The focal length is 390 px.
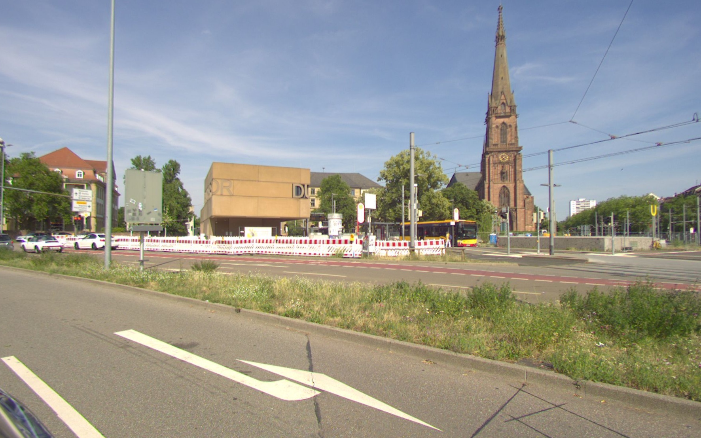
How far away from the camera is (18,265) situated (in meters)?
17.0

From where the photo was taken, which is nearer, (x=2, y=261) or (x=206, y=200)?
(x=2, y=261)

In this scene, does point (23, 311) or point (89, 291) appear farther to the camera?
point (89, 291)

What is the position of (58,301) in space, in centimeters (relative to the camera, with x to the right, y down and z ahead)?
(-622, 171, 820)

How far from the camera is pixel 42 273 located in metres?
13.3

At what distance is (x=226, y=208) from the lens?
35.0 m

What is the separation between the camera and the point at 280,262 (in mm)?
20246

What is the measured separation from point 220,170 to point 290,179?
650 cm

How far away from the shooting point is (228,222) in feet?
126

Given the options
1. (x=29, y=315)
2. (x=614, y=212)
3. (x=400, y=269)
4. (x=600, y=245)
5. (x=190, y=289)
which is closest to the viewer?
(x=29, y=315)

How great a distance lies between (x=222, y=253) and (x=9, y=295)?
19500mm

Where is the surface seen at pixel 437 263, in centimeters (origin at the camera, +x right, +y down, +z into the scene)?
(405, 203, 1864)

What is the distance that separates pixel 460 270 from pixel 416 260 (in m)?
5.42

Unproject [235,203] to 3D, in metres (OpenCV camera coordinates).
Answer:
(-10.37, -1.34, 35.39)

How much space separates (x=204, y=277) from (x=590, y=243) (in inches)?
1514

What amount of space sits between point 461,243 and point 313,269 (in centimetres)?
2761

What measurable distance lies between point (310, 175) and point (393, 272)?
81.0ft

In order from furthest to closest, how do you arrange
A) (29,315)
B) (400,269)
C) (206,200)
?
(206,200) → (400,269) → (29,315)

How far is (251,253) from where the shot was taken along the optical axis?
26530 mm

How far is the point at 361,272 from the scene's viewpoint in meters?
14.9

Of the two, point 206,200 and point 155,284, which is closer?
point 155,284

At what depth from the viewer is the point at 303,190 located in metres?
38.0

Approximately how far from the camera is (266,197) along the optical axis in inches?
1438
